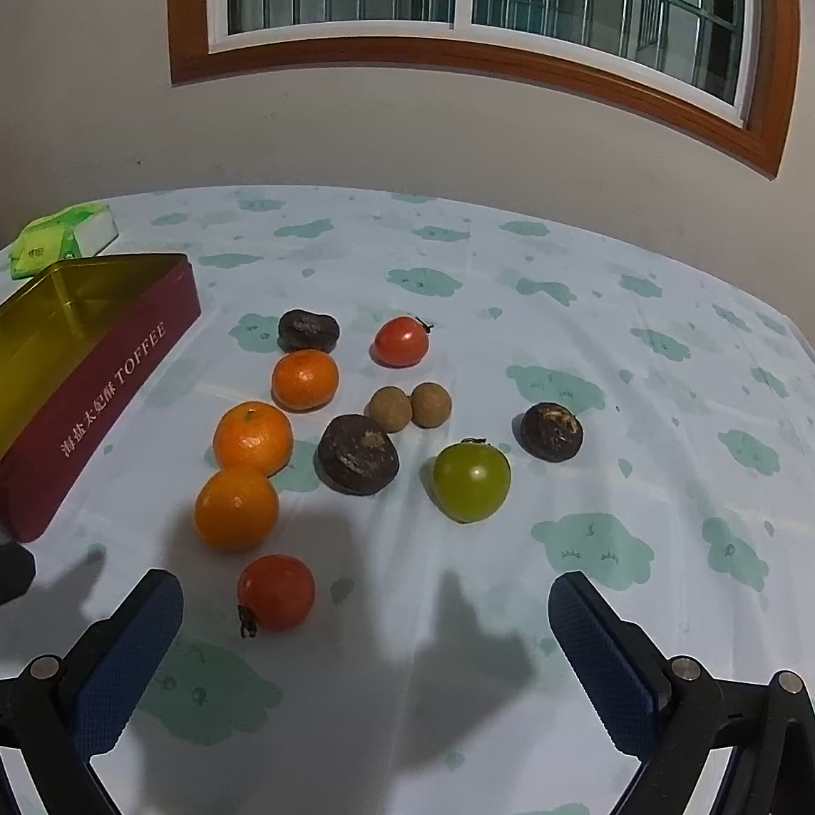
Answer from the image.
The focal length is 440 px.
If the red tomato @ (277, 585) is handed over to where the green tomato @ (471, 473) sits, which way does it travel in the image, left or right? Right.
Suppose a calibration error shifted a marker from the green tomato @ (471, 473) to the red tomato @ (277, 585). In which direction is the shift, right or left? Left.
